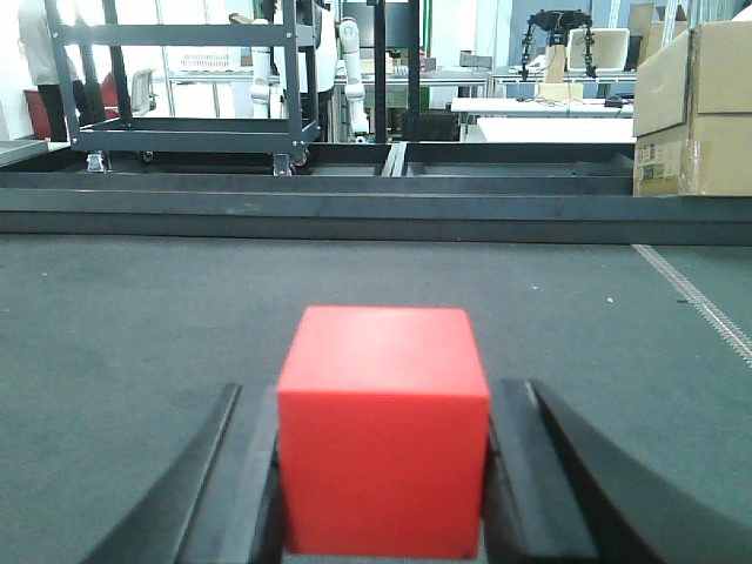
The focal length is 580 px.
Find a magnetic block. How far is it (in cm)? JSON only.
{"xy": [382, 393], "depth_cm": 8.6}
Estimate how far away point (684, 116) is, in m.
0.874
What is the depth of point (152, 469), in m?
0.474
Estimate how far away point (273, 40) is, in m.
1.506
